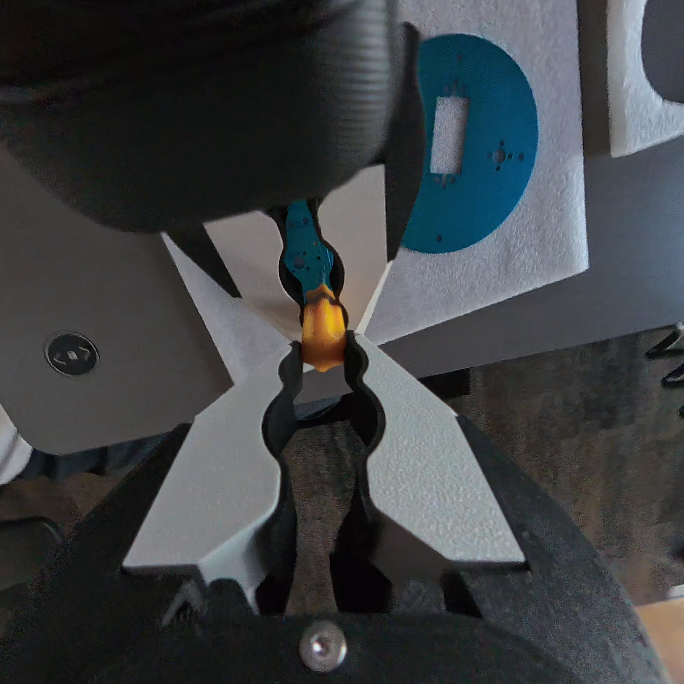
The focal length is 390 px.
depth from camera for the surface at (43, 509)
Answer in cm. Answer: 109 cm
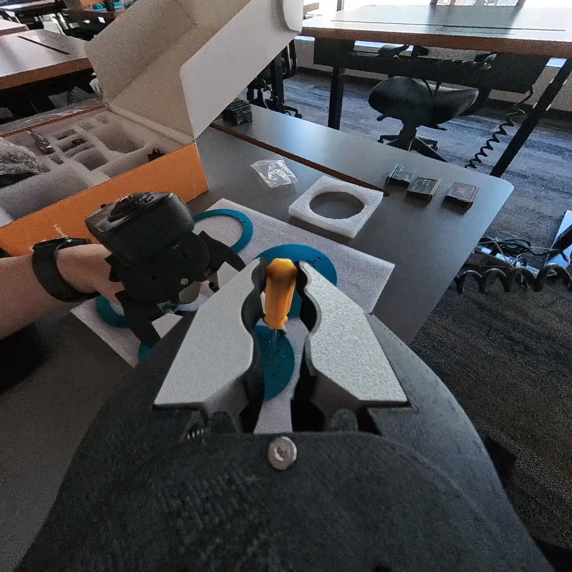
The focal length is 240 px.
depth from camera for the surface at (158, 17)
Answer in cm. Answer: 52 cm
